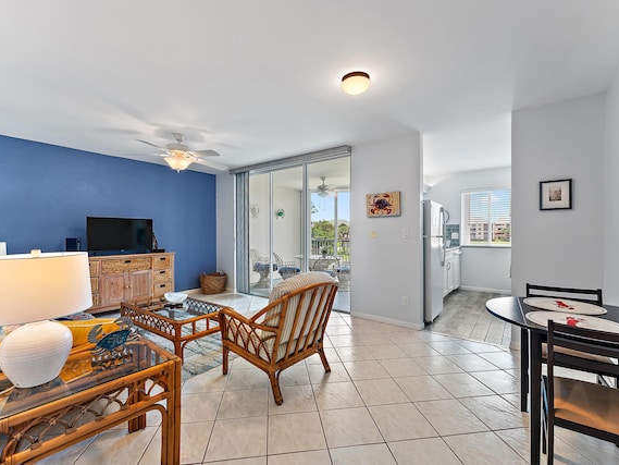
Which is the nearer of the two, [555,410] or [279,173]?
[555,410]

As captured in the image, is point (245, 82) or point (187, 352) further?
point (187, 352)

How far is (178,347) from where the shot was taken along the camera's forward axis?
8.01 feet

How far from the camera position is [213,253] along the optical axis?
6129mm

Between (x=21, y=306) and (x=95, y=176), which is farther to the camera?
(x=95, y=176)

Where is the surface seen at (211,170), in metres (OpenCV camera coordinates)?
(-1.92, -1.21, 5.62)

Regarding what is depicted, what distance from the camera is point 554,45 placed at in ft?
6.31

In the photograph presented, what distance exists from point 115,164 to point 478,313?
20.2ft

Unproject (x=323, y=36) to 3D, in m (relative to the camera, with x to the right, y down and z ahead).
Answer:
(0.09, -1.25, 1.83)

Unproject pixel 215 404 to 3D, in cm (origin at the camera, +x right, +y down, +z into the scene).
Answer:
(-67, 123, 206)

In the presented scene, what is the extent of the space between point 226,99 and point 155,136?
1569 mm

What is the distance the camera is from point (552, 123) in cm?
276

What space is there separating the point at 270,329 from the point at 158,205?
13.9 feet

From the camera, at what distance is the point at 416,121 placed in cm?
324

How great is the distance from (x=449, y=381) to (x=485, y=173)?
477 centimetres

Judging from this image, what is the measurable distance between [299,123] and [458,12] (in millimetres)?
1938

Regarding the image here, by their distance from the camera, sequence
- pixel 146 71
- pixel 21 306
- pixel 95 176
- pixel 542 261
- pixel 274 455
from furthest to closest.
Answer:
pixel 95 176 → pixel 542 261 → pixel 146 71 → pixel 274 455 → pixel 21 306

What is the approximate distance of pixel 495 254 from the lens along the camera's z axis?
561cm

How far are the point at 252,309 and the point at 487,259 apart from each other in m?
4.65

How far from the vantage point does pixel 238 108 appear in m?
2.91

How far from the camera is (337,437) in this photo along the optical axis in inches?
67.9

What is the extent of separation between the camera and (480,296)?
5.32 meters

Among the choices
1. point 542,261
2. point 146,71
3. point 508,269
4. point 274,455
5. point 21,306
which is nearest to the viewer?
point 21,306
